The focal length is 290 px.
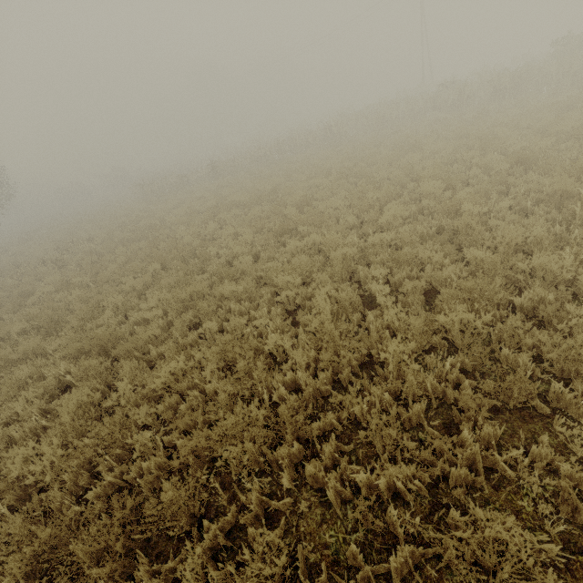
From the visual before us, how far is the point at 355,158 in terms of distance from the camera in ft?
55.0

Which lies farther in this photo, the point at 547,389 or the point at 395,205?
the point at 395,205

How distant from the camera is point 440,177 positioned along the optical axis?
371 inches

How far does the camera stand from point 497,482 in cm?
284

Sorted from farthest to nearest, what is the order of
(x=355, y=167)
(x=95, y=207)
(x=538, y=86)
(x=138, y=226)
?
(x=95, y=207)
(x=538, y=86)
(x=138, y=226)
(x=355, y=167)

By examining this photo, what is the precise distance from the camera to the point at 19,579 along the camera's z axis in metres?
3.01

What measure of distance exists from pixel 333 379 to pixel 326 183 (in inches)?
399

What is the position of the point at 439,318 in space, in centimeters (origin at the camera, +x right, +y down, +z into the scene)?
(211, 38, 416)

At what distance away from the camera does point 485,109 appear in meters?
16.4

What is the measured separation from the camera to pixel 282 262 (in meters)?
7.84

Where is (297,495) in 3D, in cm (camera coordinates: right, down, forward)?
(7, 226, 324)

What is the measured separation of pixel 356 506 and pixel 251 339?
2.78 m

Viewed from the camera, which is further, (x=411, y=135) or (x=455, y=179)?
(x=411, y=135)

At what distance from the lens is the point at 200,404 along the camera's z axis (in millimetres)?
4613

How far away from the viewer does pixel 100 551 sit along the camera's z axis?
10.0 ft

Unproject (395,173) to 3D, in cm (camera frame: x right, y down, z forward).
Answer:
(391, -442, 1091)

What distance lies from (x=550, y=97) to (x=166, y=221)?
21.2 meters

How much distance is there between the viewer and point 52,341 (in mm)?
7438

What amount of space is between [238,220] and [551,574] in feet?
39.6

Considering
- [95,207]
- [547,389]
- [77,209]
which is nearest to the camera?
[547,389]

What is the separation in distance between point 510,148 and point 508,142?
547 millimetres

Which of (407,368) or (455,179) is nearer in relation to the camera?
(407,368)

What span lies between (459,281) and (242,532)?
4861 millimetres
